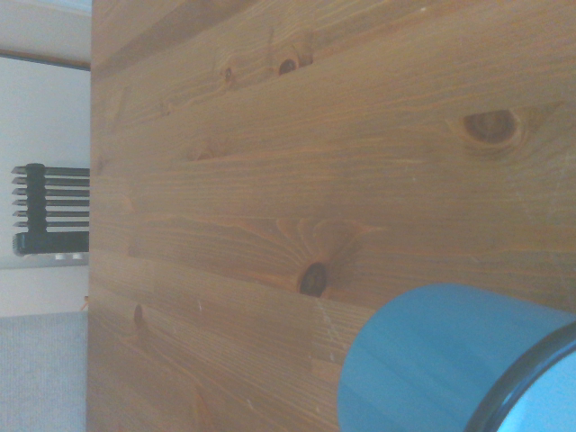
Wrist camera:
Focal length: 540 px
- What is the distance between the camera and point <74, 87>?
- approximately 201.5 cm
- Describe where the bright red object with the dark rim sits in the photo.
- The object with the dark rim is blue, not red, and it's in the bottom right corner.
- Taking depth into account, what's the distance between the wooden table at <270, 134> and point <452, 118>?
- approximately 14.9 cm
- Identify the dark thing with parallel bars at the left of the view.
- It looks like a dark radiator or rack with several parallel bars, seen sideways.
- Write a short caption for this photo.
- Knotty wooden surface seen sideways indoors
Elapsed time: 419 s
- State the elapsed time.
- 419 s
